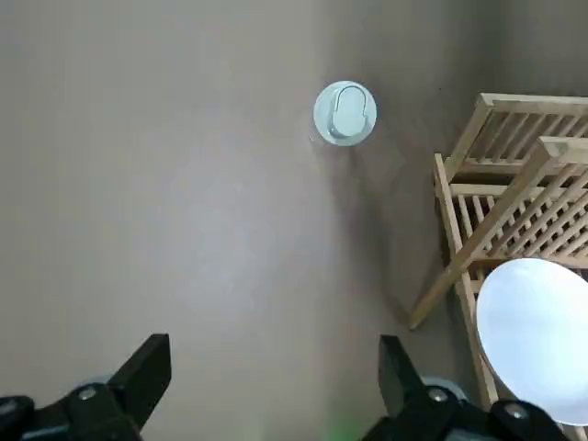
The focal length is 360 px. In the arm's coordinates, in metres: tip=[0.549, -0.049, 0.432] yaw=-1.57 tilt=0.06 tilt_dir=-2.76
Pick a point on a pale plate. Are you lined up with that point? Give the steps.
Pale plate: pixel (537, 340)
Where the gripper would land: (288, 208)
Error right in the image ≈ 0.302 m
Error up in the image ≈ -0.137 m
Image right, in the arm's axes = (cos(yaw), sin(yaw)) = (cos(-1.57), sin(-1.57)) = (0.001, -1.000)
Image up, in the arm's axes = (-sin(yaw), cos(yaw)) = (1.000, 0.001)
Move = error right × image right + error up × image up = 0.302 × (0.001, -1.000) + (-0.137) × (1.000, 0.001) = (-0.137, -0.302) m
New position = tip + move = (0.549, -0.049) + (-0.137, -0.302) = (0.412, -0.351) m
Length of the move = √((-0.137)² + (-0.302)²) = 0.332 m
Lined up (within 0.02 m)? 0.332 ≥ 0.02, so no
